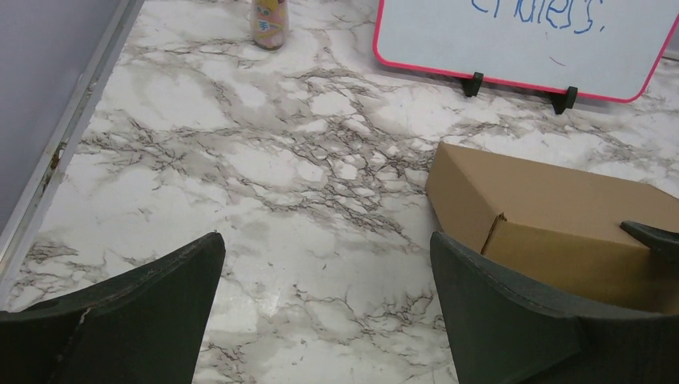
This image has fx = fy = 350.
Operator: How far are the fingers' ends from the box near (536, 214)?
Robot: 19.3 centimeters
